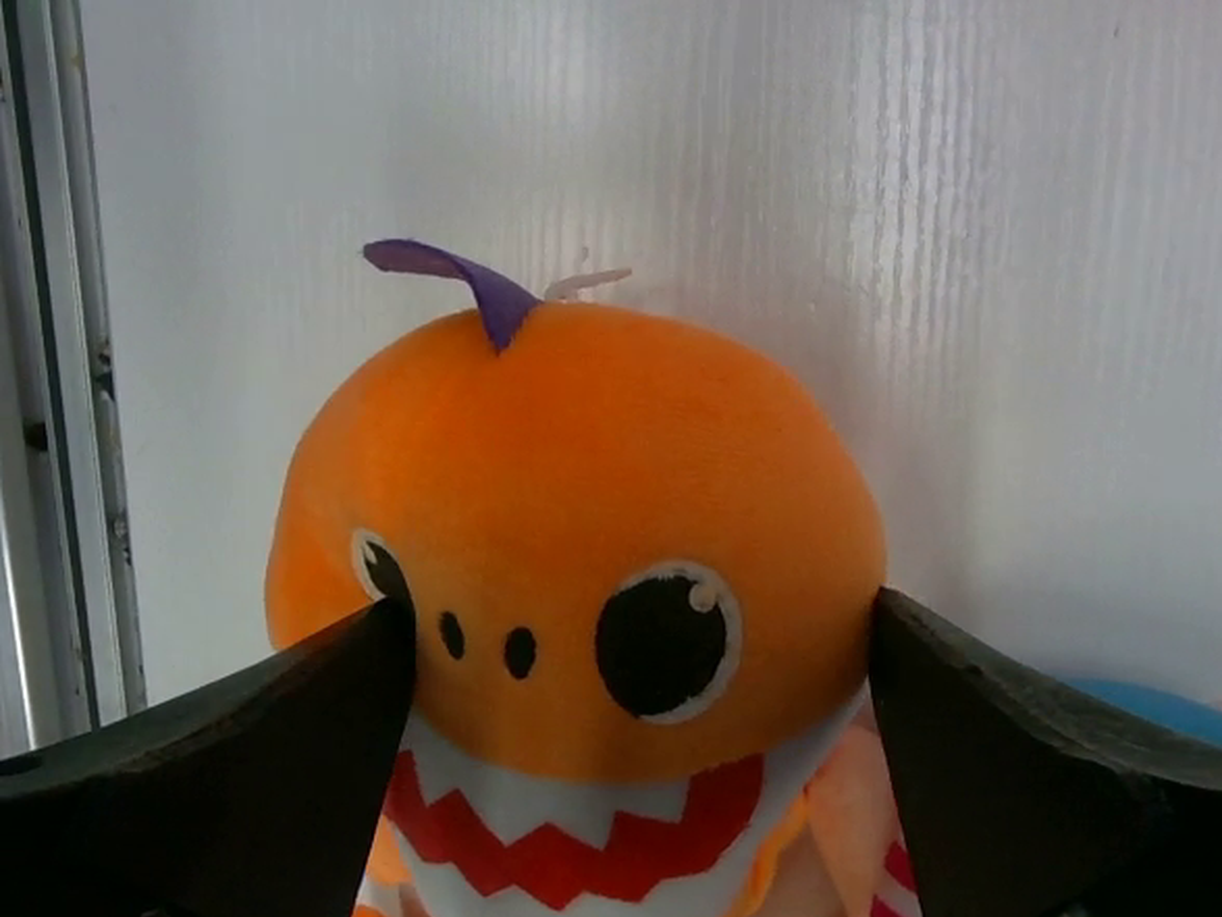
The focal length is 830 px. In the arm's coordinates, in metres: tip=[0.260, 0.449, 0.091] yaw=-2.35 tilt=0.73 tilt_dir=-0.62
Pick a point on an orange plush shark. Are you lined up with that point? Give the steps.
Orange plush shark: pixel (626, 529)
Spot straight below the gripper: (640, 611)
Error right in the image ≈ 0.006 m
Error up in the image ≈ 0.023 m
Image right, in the arm's axes = (cos(yaw), sin(yaw)) = (cos(-2.35), sin(-2.35)) = (-0.703, -0.711)
Image up, in the arm's axes = (-sin(yaw), cos(yaw)) = (0.711, -0.703)
Move = error right * image right + error up * image up = 0.006 * (-0.703, -0.711) + 0.023 * (0.711, -0.703) = (0.012, -0.020) m
Target = tip + move = (0.260, 0.449) + (0.012, -0.020) = (0.272, 0.429) m
Length of the move = sqrt(0.012^2 + (-0.020)^2) = 0.023 m
Lined up (within 0.02 m)? 0.023 >= 0.02, so no
